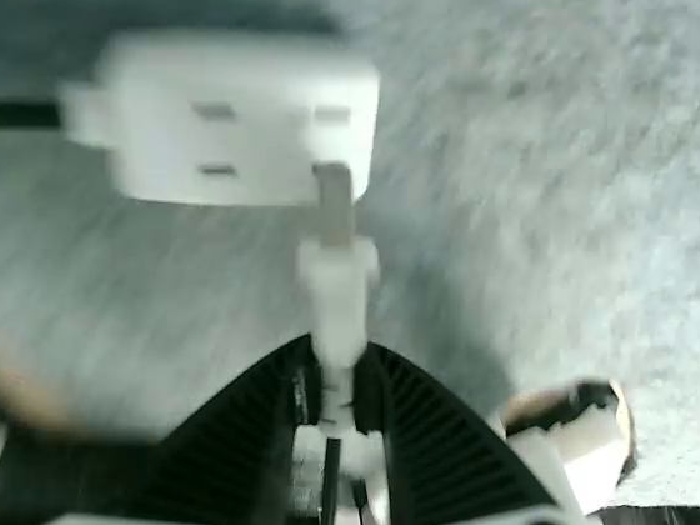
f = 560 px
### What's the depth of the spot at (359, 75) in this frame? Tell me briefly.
It's about 9.8 cm away.

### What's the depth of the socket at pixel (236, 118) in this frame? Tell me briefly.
It's about 9.9 cm away.

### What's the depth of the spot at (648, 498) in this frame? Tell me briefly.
It's about 28.0 cm away.

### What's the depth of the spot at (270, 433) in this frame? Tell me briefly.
It's about 9.8 cm away.

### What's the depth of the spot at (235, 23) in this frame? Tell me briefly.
It's about 9.9 cm away.

